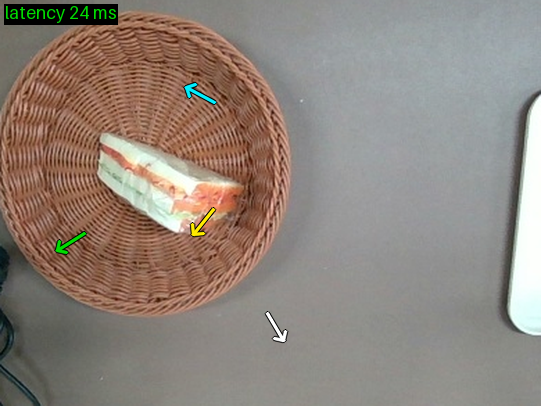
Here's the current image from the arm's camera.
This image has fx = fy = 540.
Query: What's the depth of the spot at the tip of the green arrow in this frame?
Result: 541 millimeters.
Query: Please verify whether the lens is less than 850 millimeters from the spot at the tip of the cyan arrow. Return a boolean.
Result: True
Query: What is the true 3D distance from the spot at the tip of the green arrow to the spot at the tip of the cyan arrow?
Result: 214 millimeters.
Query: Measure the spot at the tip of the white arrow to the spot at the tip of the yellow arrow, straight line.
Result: 160 millimeters.
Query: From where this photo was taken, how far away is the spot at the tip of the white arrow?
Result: 605 millimeters.
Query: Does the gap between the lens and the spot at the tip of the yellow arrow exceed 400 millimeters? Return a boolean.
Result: True
